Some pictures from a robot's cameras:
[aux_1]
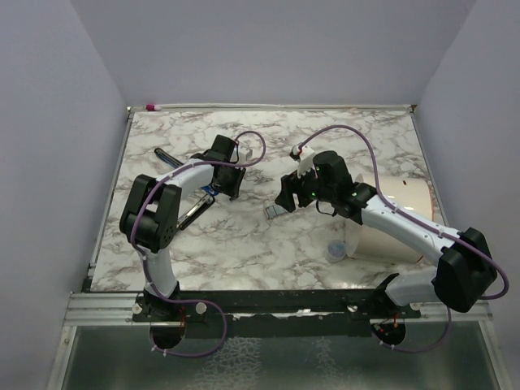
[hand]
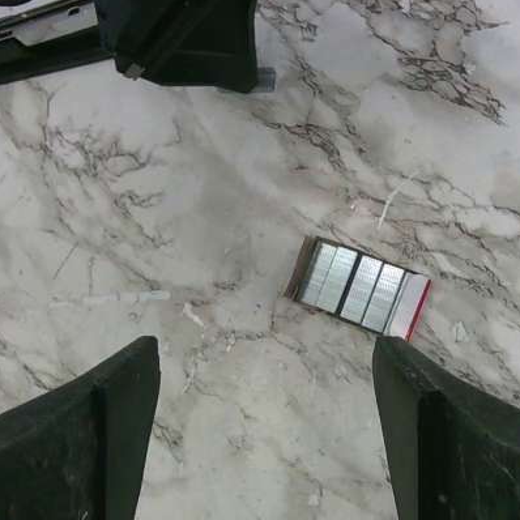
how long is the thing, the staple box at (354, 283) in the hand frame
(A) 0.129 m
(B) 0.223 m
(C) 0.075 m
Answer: C
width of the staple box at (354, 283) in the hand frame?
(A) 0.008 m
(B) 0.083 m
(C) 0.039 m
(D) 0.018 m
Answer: C
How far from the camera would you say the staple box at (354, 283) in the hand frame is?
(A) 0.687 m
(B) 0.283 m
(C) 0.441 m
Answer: B
